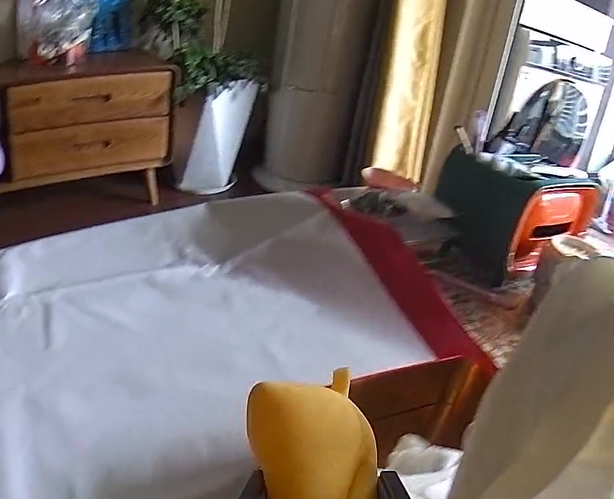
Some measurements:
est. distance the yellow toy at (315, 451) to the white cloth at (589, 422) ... 0.091 m.
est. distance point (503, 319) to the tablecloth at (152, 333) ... 0.371 m.
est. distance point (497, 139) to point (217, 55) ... 1.229 m.
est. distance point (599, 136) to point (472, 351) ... 2.334 m.
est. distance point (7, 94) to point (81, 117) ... 0.238 m.
